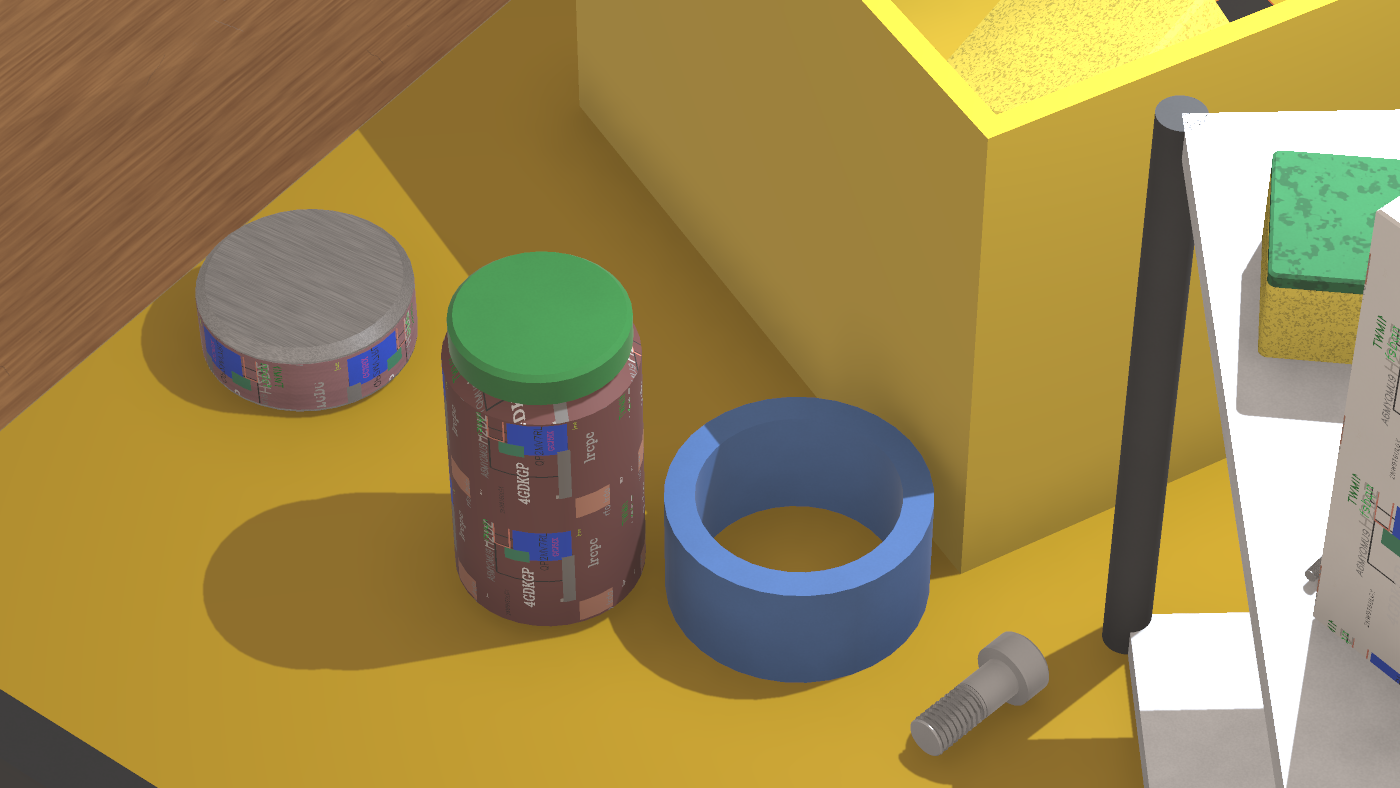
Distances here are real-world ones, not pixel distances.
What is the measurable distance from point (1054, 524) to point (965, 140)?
0.208 metres

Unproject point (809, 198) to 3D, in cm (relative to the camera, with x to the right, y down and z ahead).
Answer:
(4.1, -7.3, 153.6)

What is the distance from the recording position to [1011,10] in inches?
63.04

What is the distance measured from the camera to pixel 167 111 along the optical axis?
2.941m

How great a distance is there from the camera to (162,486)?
61.86 inches

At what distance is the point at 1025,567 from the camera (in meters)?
1.541

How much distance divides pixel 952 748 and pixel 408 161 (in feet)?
1.232

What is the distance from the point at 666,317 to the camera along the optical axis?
1633 mm

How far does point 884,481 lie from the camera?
1.527 m

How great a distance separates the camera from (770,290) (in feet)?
5.266

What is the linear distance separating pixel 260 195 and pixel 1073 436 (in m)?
1.441

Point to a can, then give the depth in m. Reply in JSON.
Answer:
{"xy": [307, 310], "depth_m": 1.587}

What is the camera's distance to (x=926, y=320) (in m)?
1.481

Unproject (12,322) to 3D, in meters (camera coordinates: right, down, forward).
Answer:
(-0.466, -0.048, 2.794)

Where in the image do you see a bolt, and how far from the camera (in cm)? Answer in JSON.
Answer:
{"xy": [983, 692], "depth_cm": 147.4}

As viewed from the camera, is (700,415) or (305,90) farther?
(305,90)

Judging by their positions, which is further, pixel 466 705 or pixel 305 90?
pixel 305 90

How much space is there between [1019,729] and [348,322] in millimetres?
306
